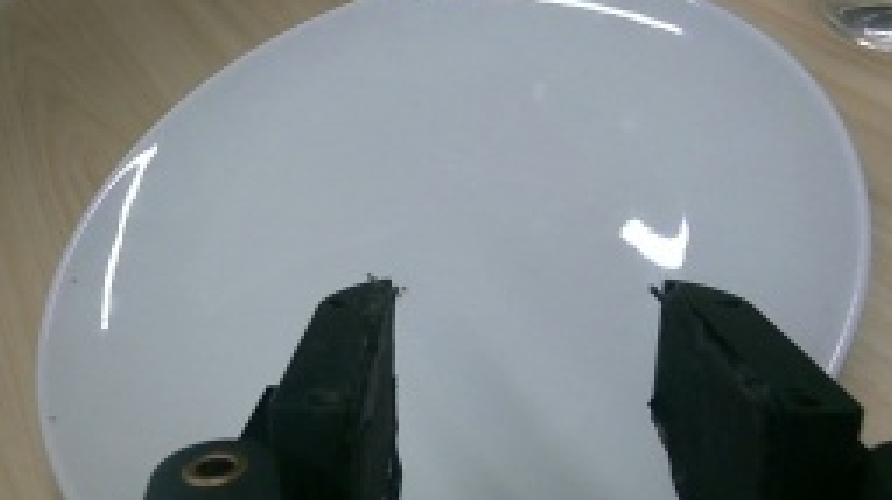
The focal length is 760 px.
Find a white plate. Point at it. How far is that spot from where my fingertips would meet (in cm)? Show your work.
Where the fingertips would meet: at (520, 347), depth ≈ 11.2 cm
White plate: at (526, 141), depth ≈ 21.9 cm
Ahead = object depth - fingertip depth = 21.9 - 11.2 = 10.7 cm
Right of the fingertips ≈ 1.0 cm
Down from the fingertips ≈ -5.1 cm
Distance = √(ahead² + right² + down²) = √(10.7² + 1.0² + (-5.1)²) = 11.9 cm
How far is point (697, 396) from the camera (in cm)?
8.6
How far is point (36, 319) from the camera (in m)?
0.235
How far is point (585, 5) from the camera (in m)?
0.229
